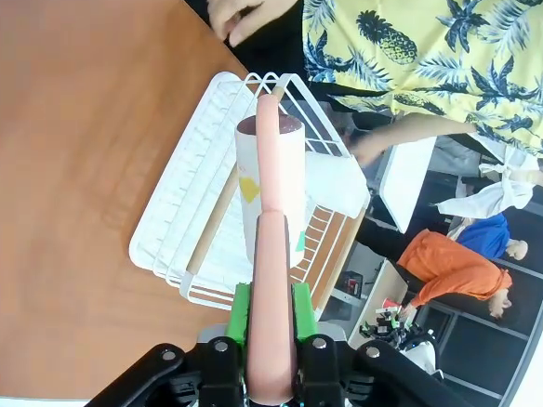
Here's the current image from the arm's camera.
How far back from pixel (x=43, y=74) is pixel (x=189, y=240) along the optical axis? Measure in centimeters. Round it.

23

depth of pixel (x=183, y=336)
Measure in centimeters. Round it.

57

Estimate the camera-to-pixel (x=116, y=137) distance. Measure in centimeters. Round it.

38

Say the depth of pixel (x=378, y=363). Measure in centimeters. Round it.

9

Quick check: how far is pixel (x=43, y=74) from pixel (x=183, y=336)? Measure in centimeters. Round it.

48

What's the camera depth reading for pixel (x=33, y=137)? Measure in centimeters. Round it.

29

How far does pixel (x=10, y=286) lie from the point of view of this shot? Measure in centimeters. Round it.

30

